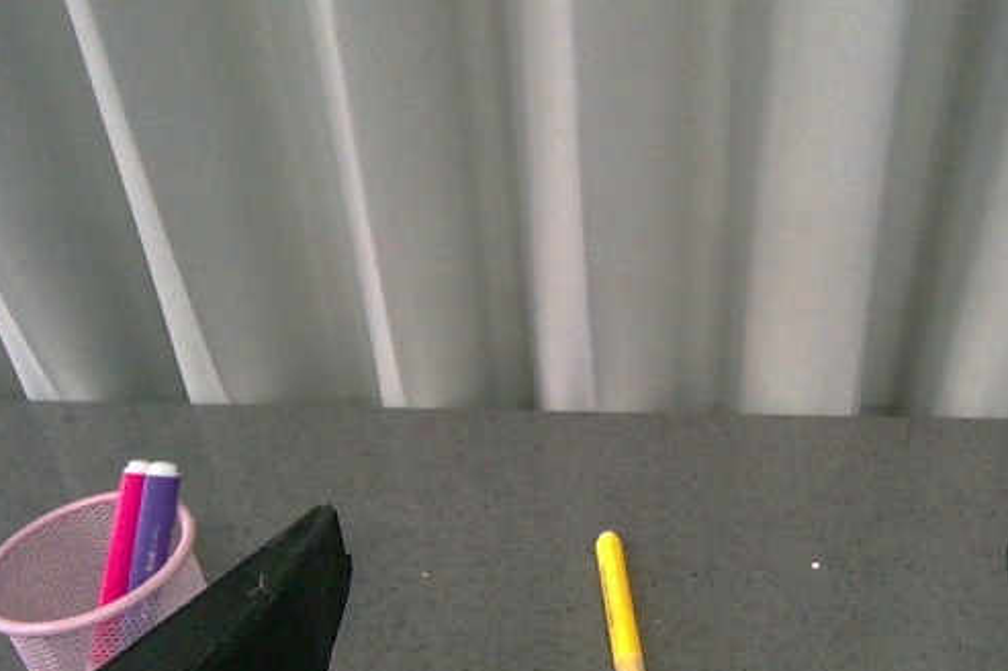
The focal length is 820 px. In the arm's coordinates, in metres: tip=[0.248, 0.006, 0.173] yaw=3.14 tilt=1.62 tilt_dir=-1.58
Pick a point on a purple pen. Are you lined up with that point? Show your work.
Purple pen: pixel (160, 475)
Going straight down, the gripper lands: below the image
Error right in the image ≈ -0.221 m
Error up in the image ≈ 0.238 m
Image right, in the arm's axes = (cos(yaw), sin(yaw)) = (cos(3.14), sin(3.14)) = (-1.000, 0.002)
Image up, in the arm's axes = (-sin(yaw), cos(yaw)) = (-0.002, -1.000)
Move = error right · image right + error up · image up = -0.221 · (-1.000, 0.002) + 0.238 · (-0.002, -1.000) = (0.221, -0.238) m
Goal = tip + move = (0.248, 0.006) + (0.221, -0.238) = (0.469, -0.232) m
Length of the move = √(0.221² + (-0.238)²) = 0.325 m
Lined up (within 0.02 m)? 0.325 ≥ 0.02, so no
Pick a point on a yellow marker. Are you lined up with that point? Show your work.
Yellow marker: pixel (624, 637)
Going straight down, the gripper lands: below the image
Error right in the image ≈ -0.002 m
Error up in the image ≈ 0.240 m
Image right, in the arm's axes = (cos(yaw), sin(yaw)) = (cos(3.14), sin(3.14)) = (-1.000, 0.002)
Image up, in the arm's axes = (-sin(yaw), cos(yaw)) = (-0.002, -1.000)
Move = error right · image right + error up · image up = -0.002 · (-1.000, 0.002) + 0.240 · (-0.002, -1.000) = (0.002, -0.240) m
Goal = tip + move = (0.248, 0.006) + (0.002, -0.240) = (0.250, -0.234) m
Length of the move = √(0.002² + (-0.240)²) = 0.240 m
Lined up (within 0.02 m)? 0.240 ≥ 0.02, so no
